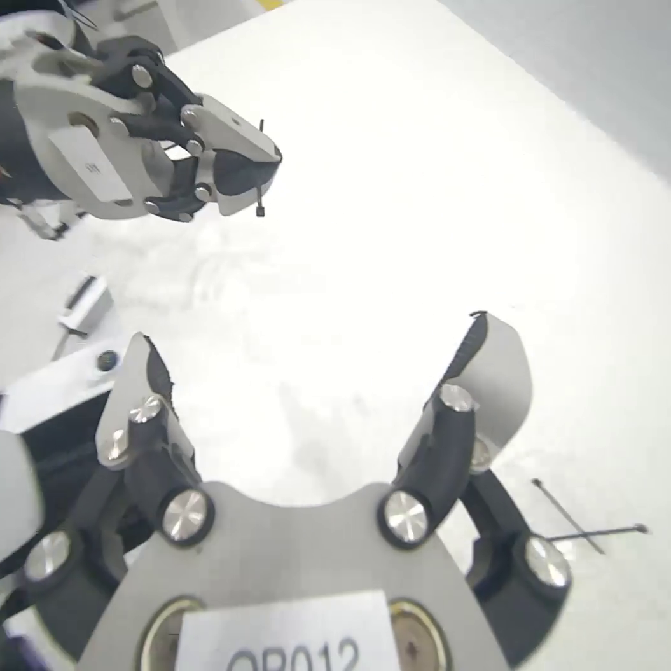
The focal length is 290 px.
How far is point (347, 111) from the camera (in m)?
0.378
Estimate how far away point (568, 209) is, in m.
0.314
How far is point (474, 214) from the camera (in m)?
0.321
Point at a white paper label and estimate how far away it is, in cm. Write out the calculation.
Location: (344, 632)
Opposite edges: (180, 630), (391, 630)
Size in pixels = 391 - 180 = 211 px
Actual size ~ 3.2 cm
Depth = focal length * actual size / size in pixels = 290 * 3.2 / 211 = 4.4 cm
